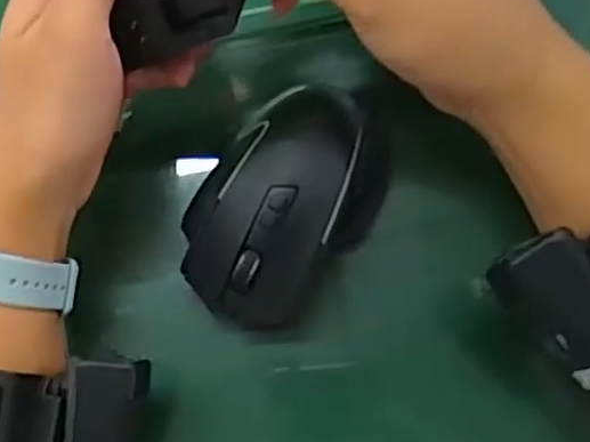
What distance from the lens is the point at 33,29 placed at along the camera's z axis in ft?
0.938

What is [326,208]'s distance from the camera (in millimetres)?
340

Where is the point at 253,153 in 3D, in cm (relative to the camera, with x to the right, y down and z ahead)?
(-1.9, -3.0, 35.1)

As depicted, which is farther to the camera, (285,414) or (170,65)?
(285,414)

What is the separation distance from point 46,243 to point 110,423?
8.1 cm

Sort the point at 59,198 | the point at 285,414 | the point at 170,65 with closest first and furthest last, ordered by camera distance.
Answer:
the point at 59,198 → the point at 170,65 → the point at 285,414

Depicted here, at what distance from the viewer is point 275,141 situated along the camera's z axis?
354mm

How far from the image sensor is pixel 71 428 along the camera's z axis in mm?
300

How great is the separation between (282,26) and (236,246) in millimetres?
128

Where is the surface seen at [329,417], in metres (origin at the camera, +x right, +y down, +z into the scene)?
(0.033, 0.190, 0.729)

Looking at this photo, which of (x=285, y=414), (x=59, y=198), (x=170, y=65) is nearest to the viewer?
(x=59, y=198)

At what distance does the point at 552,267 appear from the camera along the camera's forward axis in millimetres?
300

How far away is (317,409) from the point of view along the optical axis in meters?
0.736

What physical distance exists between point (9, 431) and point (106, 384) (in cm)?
4.4

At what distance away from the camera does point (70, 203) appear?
31.9 cm

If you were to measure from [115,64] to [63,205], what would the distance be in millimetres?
61

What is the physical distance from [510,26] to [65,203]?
18.8 centimetres

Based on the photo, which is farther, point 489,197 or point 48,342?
point 489,197

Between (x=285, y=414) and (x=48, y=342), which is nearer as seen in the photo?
(x=48, y=342)

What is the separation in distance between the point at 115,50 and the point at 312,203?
0.105 meters

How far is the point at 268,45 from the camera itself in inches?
16.21

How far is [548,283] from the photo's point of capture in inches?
11.78

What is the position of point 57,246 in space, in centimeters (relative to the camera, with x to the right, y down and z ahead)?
(-10.3, 1.0, 32.1)
